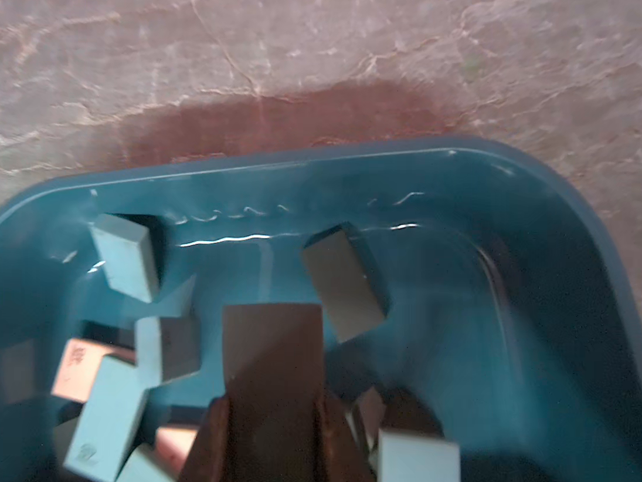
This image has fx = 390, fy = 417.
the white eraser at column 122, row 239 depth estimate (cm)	17.5
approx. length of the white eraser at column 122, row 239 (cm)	4.6
